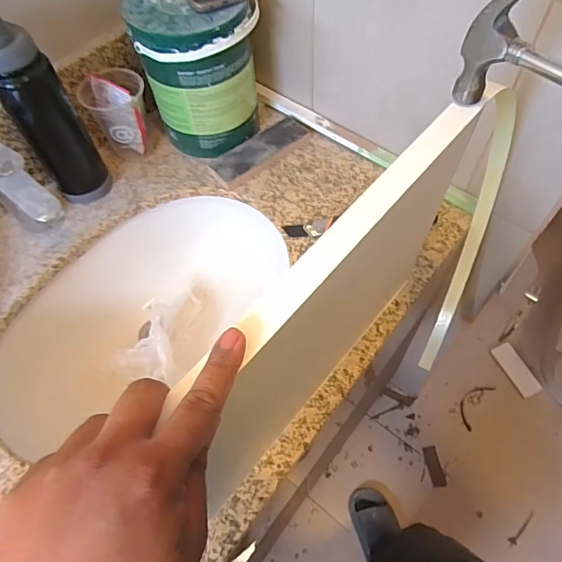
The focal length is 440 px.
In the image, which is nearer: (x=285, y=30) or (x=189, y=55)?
(x=189, y=55)

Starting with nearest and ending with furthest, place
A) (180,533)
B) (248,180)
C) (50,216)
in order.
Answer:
1. (180,533)
2. (50,216)
3. (248,180)

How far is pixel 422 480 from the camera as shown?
1279mm

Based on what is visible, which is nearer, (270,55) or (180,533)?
(180,533)

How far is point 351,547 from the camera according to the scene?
1.21 metres

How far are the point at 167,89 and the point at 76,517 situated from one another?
61.6cm

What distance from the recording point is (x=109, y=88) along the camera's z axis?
0.67 meters

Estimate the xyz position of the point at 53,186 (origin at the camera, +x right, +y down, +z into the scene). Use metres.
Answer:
(-0.361, -0.151, 0.726)

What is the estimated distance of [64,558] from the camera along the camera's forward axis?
0.18 metres

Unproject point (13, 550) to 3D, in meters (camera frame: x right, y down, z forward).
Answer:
(-0.109, 0.110, 0.186)

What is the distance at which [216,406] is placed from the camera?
229 mm

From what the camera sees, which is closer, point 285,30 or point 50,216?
point 50,216

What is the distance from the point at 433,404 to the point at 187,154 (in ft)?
3.54

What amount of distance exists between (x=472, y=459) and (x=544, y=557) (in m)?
0.29

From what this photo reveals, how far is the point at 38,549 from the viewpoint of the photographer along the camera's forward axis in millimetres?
182

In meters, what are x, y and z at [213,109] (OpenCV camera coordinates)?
(-0.102, -0.262, 0.684)

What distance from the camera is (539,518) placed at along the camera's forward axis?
1.22 meters

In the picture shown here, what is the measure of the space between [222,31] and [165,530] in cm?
59.4

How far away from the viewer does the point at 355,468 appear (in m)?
1.31

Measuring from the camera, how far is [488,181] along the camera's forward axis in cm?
60.7

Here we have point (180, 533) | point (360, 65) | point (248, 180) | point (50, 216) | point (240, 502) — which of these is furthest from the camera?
point (248, 180)

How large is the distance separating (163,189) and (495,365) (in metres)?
1.20

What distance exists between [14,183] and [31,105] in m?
0.11
